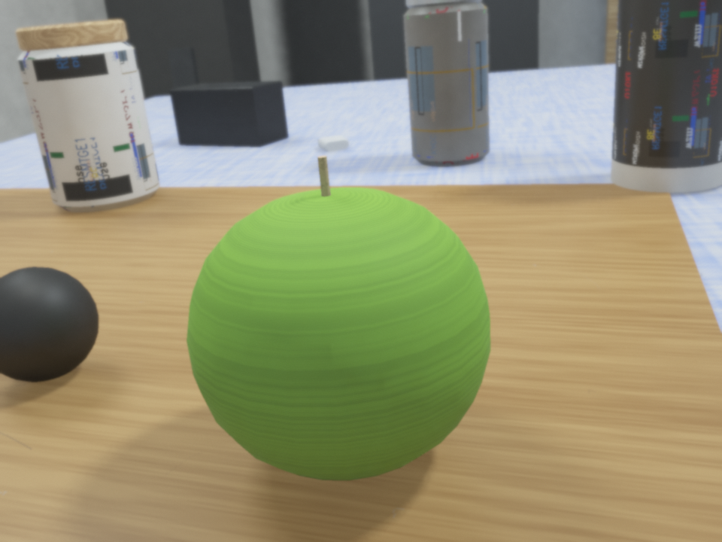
The z-distance from the camera to the block @ <230, 114> is 28 inches.
Seen from the camera, the point at <609, 15> lies further off than the jar @ <447, 81> by about 63 inches.
The ball @ <44, 324> sits 9 inches from the camera.
From the lens, the point at <684, 478> is about 7 inches away.
